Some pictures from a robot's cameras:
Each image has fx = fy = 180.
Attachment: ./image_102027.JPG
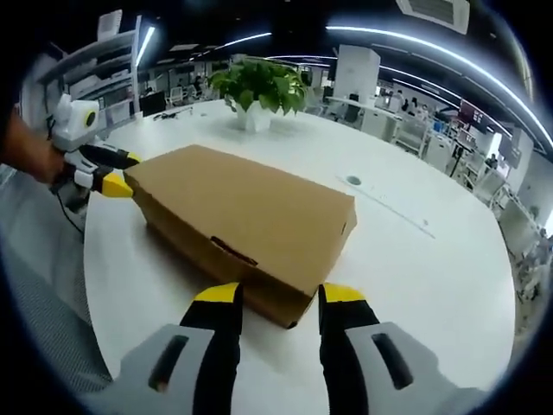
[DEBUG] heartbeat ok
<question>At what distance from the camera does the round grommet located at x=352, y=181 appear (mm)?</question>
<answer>428</answer>
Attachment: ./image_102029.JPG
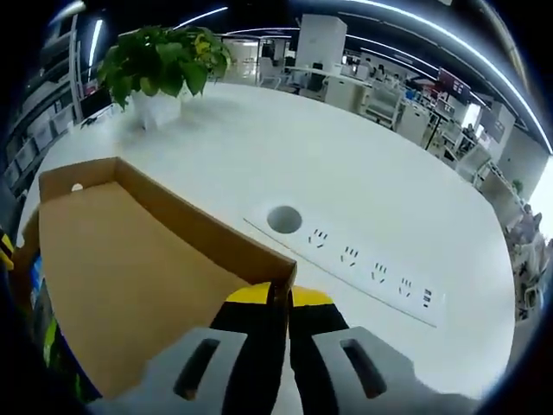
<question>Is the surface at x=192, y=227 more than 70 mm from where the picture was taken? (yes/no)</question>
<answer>yes</answer>
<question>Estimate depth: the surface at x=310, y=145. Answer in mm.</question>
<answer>350</answer>
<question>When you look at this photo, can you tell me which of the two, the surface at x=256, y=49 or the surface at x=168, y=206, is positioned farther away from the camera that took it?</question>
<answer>surface at x=256, y=49</answer>
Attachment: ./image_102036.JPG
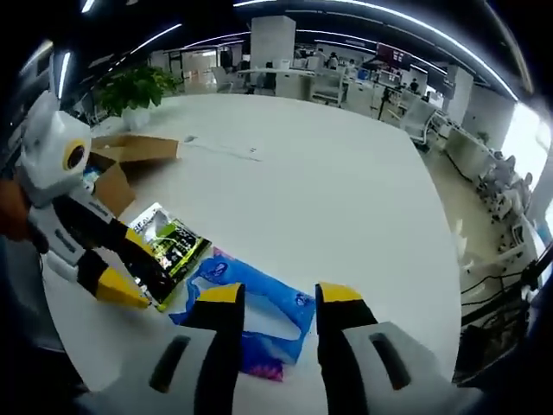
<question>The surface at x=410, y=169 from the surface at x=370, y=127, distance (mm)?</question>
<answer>285</answer>
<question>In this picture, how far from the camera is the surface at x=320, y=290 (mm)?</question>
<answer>90</answer>
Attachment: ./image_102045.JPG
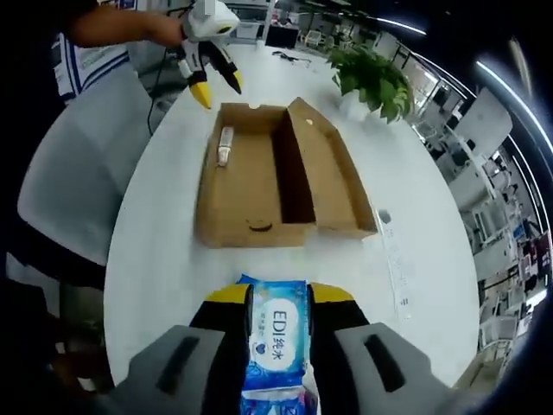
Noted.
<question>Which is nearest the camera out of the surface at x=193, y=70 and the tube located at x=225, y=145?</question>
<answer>surface at x=193, y=70</answer>
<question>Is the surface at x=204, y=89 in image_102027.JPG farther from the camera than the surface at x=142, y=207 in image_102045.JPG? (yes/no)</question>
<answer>yes</answer>
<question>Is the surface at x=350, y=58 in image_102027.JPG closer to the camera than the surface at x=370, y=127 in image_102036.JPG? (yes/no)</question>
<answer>no</answer>
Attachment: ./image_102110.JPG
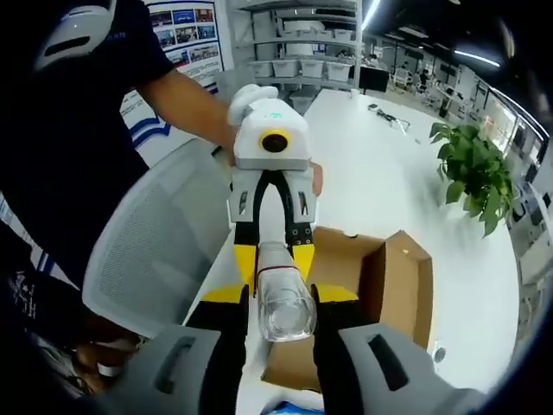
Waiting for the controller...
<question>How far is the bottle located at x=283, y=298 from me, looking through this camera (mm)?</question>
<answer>79</answer>
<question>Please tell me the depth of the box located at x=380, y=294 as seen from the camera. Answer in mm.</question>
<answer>248</answer>
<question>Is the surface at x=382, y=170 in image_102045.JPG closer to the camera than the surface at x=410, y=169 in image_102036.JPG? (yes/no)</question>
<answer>no</answer>
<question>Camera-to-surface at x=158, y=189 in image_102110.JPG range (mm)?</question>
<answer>322</answer>
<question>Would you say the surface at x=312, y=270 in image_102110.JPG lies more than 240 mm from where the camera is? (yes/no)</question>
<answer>yes</answer>
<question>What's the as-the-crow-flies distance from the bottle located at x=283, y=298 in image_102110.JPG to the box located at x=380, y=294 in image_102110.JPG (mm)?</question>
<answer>265</answer>
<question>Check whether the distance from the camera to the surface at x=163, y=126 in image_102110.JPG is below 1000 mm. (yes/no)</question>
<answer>no</answer>
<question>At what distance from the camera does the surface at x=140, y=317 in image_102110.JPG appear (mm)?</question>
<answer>248</answer>
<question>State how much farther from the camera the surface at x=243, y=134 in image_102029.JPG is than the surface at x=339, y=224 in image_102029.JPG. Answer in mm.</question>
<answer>144</answer>
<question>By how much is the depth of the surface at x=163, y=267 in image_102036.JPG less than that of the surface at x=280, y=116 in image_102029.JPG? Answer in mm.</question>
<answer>259</answer>
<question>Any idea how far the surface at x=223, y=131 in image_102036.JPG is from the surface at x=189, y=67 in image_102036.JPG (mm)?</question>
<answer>6197</answer>
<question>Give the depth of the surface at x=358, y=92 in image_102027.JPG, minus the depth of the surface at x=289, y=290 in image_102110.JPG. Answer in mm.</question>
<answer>4068</answer>
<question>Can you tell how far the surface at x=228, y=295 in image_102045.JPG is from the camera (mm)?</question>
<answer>85</answer>
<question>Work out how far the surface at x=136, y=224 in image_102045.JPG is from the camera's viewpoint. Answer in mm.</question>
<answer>266</answer>
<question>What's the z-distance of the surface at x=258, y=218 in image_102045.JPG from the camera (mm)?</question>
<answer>324</answer>
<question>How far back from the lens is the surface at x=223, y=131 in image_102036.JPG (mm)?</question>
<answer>493</answer>
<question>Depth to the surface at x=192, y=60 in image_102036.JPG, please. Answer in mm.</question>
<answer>4001</answer>
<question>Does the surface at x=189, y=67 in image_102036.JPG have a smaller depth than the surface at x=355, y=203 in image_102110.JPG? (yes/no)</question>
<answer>no</answer>
